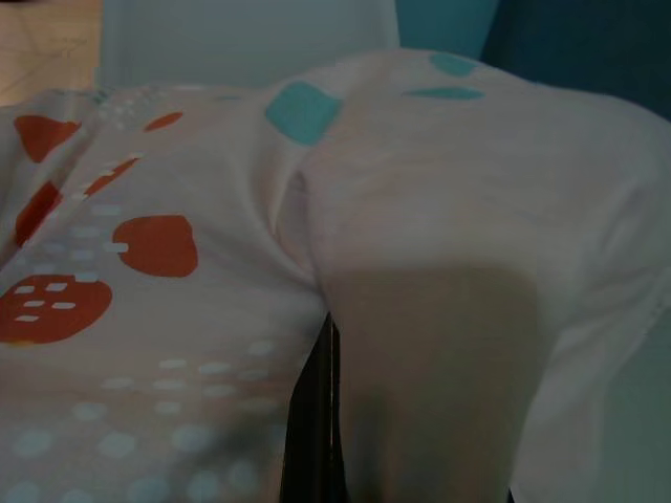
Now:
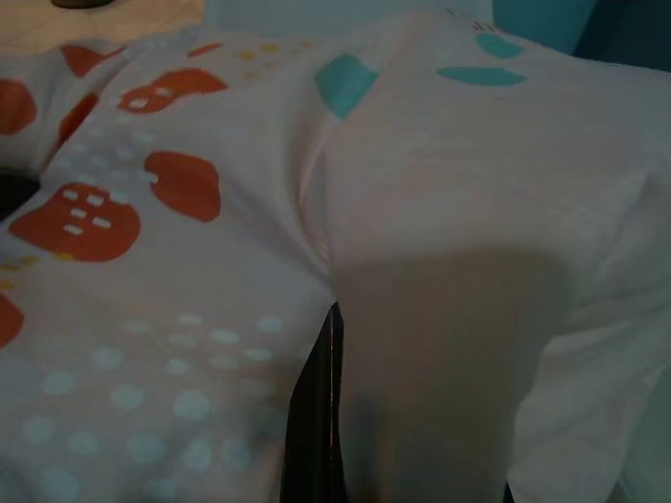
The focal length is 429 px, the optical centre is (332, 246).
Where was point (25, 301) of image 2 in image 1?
out of view
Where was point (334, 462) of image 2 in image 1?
on the gripper
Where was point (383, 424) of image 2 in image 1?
on the gripper
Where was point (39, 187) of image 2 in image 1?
out of view
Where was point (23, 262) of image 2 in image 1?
out of view
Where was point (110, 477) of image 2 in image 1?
out of view
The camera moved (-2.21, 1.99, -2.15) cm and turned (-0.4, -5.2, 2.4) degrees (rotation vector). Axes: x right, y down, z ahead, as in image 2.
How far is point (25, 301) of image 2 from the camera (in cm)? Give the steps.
Match in image 1: out of view, so can't triangulate
Depth ≈ 10.3 cm
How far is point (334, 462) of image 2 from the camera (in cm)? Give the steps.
Match in image 1: it moves with the camera, so can't triangulate
Depth ≈ 6.7 cm
